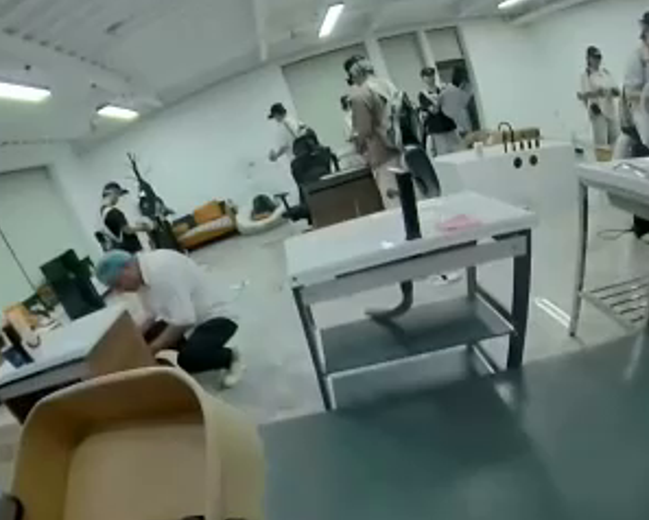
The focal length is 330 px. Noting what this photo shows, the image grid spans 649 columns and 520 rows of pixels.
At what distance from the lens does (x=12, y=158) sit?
11.495ft

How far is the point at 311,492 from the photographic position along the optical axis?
28.54 inches

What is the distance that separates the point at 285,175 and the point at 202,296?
4.494 m

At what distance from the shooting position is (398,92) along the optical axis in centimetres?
268.8

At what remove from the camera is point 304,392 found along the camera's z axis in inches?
62.54

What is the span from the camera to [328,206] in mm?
3149

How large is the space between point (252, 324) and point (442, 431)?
1808 millimetres

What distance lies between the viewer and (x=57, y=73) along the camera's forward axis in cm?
262.8

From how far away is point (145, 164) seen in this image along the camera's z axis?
5.360 metres

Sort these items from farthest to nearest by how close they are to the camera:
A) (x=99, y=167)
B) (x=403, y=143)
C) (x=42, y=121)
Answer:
(x=99, y=167), (x=42, y=121), (x=403, y=143)

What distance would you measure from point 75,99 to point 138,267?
3.582 metres

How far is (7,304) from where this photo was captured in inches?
110.15

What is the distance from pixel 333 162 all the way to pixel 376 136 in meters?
0.762

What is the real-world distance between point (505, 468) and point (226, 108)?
5980mm

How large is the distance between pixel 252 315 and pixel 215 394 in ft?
3.106

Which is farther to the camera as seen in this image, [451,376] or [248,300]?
[248,300]

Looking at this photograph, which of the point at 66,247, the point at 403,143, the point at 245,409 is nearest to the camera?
the point at 245,409

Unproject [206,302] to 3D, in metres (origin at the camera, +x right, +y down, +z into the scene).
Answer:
(-0.604, 0.207, 1.645)

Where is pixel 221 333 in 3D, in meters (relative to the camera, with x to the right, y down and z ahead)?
(-0.528, 0.373, 1.648)

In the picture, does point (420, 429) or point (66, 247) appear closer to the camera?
point (420, 429)

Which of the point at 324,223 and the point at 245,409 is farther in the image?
the point at 324,223

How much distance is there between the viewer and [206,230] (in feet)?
18.957

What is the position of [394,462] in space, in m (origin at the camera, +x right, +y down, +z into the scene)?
(0.213, 0.508, 0.785)
